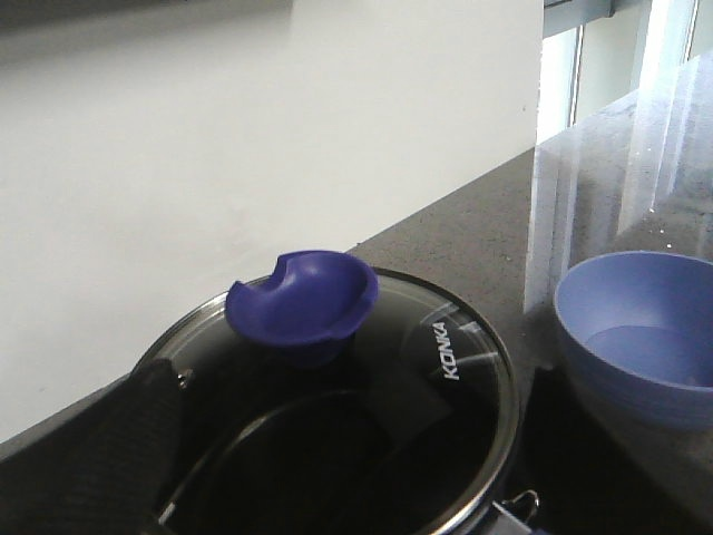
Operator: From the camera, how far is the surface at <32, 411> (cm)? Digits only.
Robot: 42.2
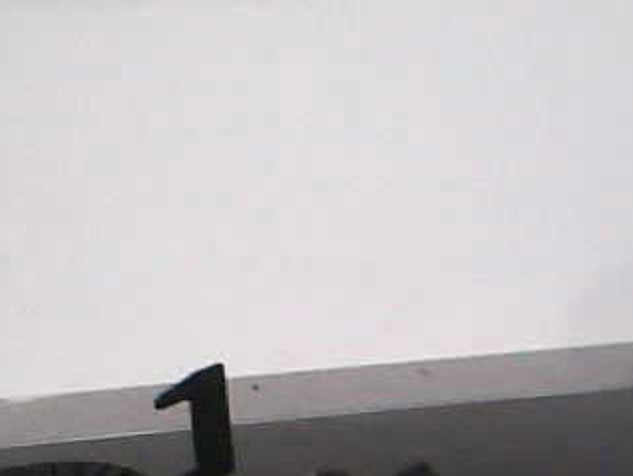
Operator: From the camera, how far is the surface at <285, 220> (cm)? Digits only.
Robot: 58.8
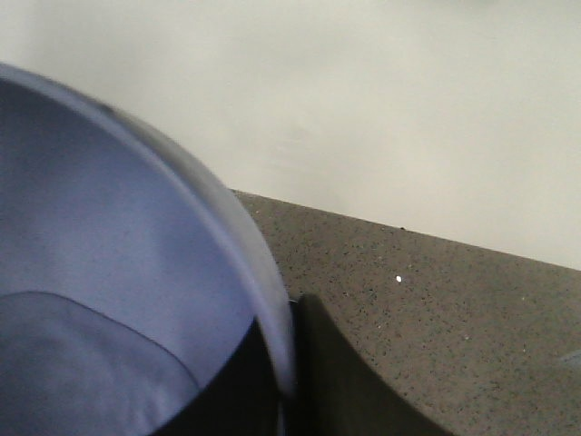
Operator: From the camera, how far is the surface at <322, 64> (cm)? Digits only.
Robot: 32.7
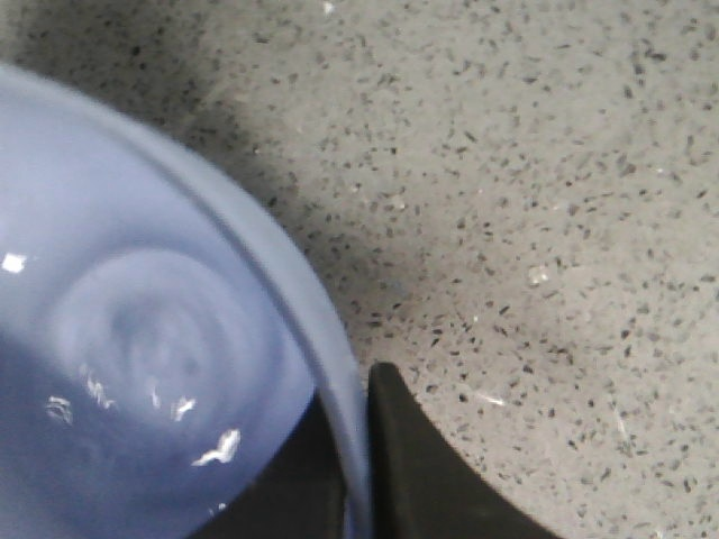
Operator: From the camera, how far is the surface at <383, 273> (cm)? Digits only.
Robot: 15.4
